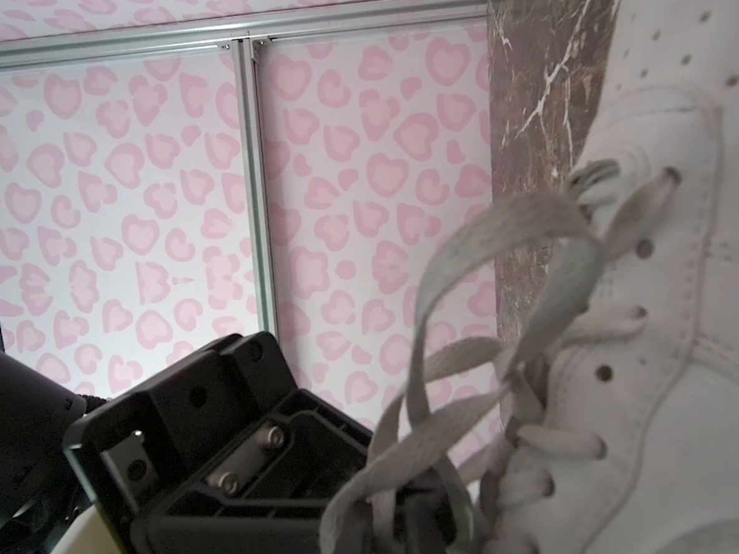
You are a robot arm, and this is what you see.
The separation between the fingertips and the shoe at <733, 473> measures 6.6 cm.
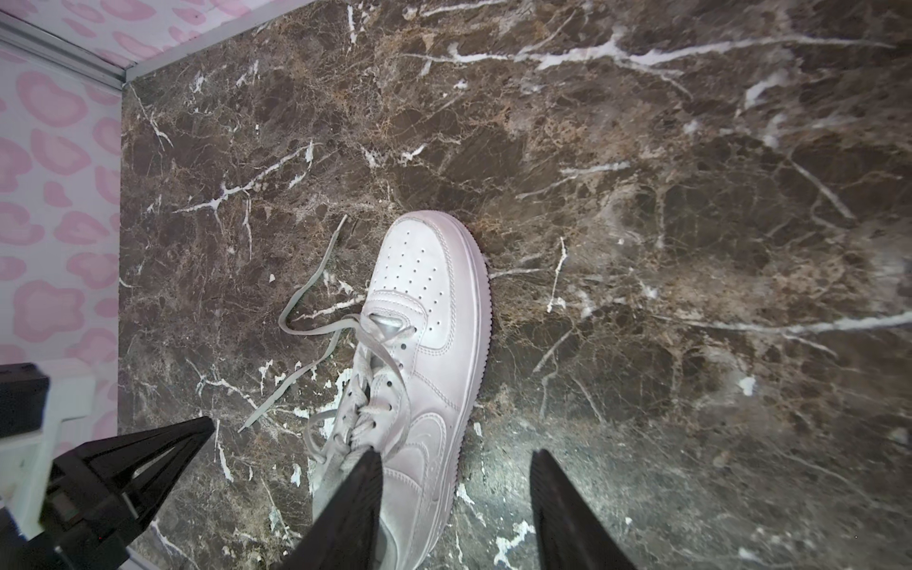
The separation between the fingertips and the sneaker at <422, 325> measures 13.7 cm.
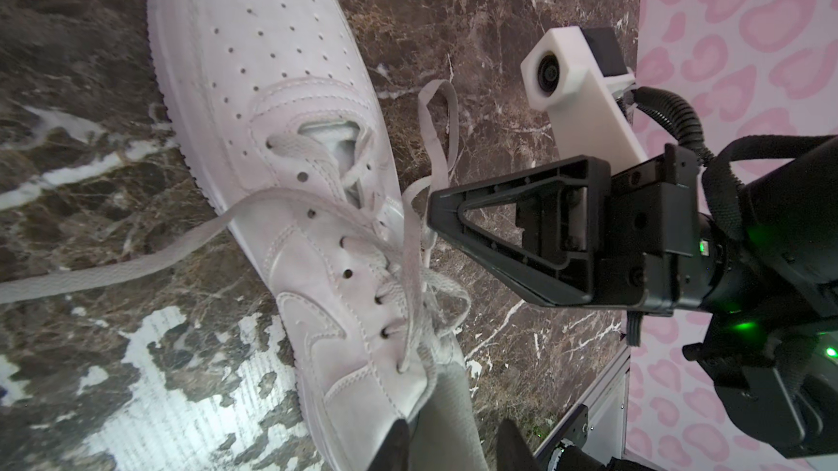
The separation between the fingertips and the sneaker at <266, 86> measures 13.1 cm.
